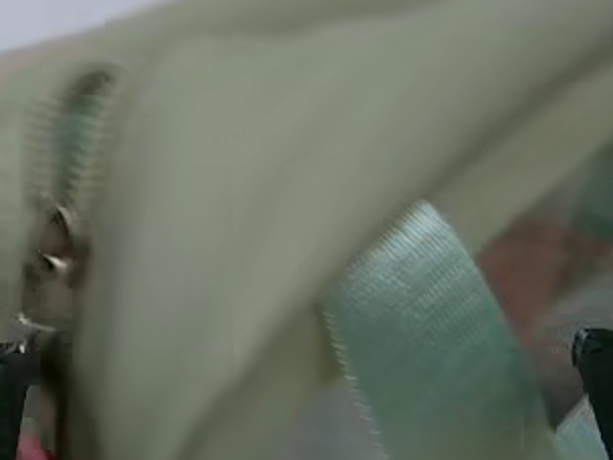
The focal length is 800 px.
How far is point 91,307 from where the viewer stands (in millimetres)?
94

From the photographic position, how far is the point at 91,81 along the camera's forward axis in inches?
4.02

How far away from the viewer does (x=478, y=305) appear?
102mm

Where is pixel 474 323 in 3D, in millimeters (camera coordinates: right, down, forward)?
(21, 12, 102)

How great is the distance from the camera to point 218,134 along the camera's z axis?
94mm

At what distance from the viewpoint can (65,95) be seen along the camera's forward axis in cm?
10.1

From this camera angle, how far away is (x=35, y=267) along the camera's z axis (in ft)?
0.317

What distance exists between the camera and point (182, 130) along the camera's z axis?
0.096m

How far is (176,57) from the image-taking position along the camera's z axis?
10.2 centimetres

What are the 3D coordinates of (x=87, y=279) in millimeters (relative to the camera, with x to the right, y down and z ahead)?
(-26, 6, 96)

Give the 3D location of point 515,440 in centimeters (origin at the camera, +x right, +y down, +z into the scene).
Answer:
(2.9, 2.9, 11.1)

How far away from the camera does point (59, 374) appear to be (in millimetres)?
97
